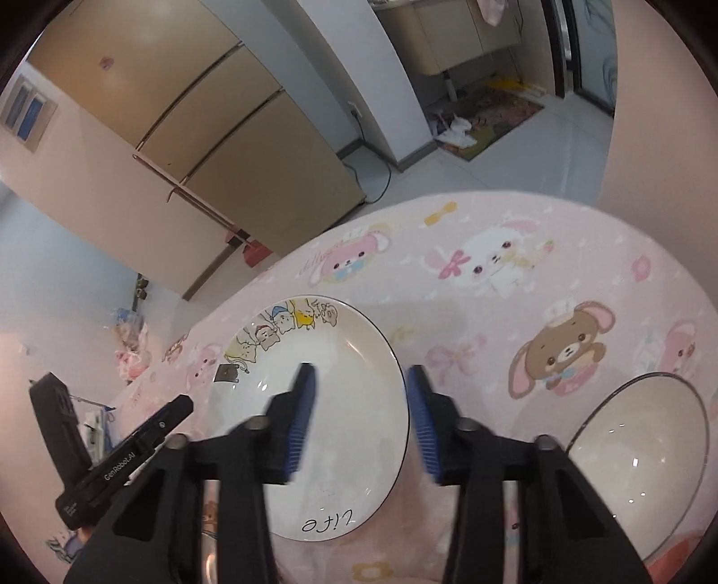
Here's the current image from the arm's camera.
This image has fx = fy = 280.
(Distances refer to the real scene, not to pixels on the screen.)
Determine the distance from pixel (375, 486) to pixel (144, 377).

474 millimeters.

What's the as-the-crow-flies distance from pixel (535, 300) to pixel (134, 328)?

3056 millimeters.

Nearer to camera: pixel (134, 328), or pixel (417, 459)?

Pixel (417, 459).

